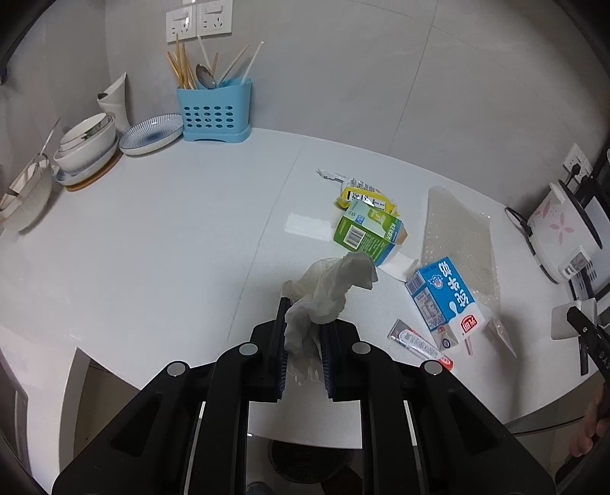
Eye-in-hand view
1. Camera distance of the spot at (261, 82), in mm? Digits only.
399
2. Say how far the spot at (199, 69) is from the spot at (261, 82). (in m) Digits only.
0.142
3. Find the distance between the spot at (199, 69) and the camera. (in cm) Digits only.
30.2
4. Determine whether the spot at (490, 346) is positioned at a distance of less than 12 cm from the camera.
no
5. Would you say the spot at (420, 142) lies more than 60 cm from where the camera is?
no
